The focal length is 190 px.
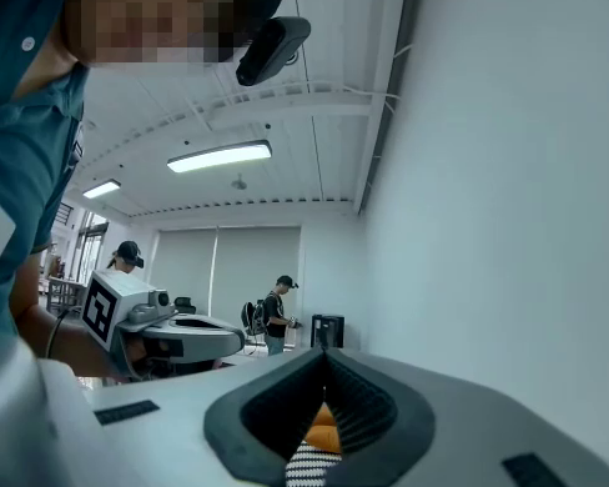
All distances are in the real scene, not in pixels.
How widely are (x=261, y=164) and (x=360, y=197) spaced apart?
1.446 meters

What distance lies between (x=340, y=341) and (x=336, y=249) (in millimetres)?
1463

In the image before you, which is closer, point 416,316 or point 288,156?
point 416,316

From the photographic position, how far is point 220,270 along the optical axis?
3.455 metres

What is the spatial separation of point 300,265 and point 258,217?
117.7 centimetres

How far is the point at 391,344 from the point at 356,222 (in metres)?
2.101

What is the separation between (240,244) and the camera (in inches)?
138.02

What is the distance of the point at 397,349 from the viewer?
3.920 ft

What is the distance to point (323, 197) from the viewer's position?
3121mm

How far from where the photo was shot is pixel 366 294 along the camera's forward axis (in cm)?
268.9

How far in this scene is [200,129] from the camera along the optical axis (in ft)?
5.221

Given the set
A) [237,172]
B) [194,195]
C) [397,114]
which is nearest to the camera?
[397,114]

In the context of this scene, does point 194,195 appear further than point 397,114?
Yes

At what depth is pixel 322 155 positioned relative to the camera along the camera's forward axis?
7.112ft

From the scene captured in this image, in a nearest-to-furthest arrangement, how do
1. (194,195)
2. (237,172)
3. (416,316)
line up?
(416,316) → (237,172) → (194,195)

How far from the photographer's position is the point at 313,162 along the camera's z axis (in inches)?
90.92

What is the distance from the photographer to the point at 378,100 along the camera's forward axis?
1.196m

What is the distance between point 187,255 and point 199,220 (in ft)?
2.485

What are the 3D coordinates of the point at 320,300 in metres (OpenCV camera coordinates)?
(0.233, 0.880, 2.820)

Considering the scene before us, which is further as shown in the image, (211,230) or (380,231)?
(211,230)

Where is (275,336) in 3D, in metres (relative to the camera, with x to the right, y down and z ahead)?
(-0.397, 1.184, 2.251)

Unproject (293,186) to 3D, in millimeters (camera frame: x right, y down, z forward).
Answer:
(-170, -872, 2856)

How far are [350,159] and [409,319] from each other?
191.4cm
